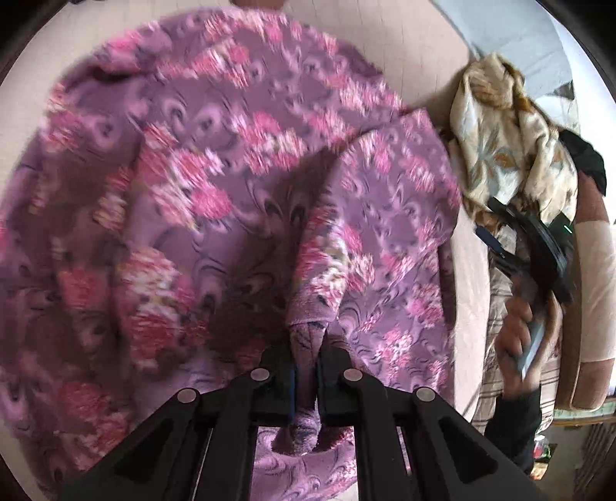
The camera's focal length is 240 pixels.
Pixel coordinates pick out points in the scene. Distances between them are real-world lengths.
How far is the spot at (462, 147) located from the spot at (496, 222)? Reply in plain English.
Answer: Approximately 231 millimeters.
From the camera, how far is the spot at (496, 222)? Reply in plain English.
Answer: Approximately 424 millimeters.
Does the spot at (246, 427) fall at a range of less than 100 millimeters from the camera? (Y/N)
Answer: Y.
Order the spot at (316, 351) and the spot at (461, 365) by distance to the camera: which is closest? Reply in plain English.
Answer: The spot at (316, 351) is closest.
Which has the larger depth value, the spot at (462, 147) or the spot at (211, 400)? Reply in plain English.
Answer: The spot at (462, 147) is more distant.
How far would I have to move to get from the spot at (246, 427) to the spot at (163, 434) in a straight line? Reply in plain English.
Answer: Somewhere around 26 millimeters.
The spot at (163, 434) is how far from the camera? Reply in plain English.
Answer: Close to 46 millimeters.
